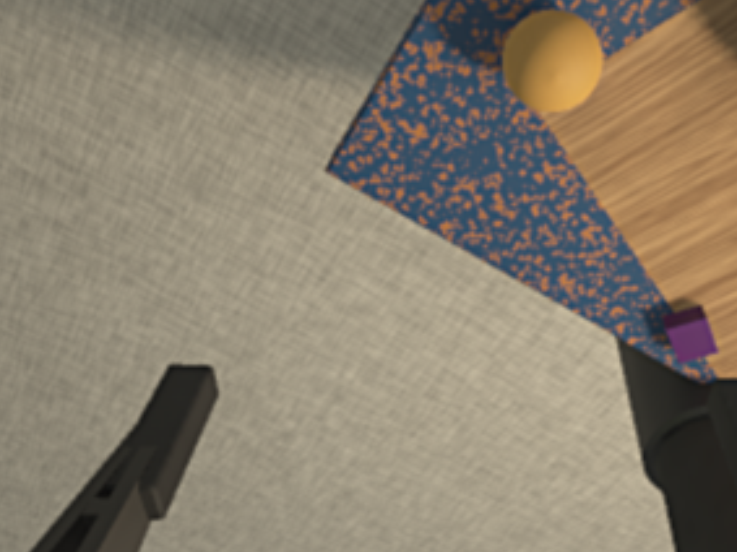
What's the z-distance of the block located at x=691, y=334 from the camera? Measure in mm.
355 millimeters.
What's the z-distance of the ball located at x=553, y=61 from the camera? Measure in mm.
257 millimeters.
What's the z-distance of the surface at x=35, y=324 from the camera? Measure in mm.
1339 millimeters.
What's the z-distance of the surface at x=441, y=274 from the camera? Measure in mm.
1136 millimeters.
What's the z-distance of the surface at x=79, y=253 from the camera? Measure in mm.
1229 millimeters.
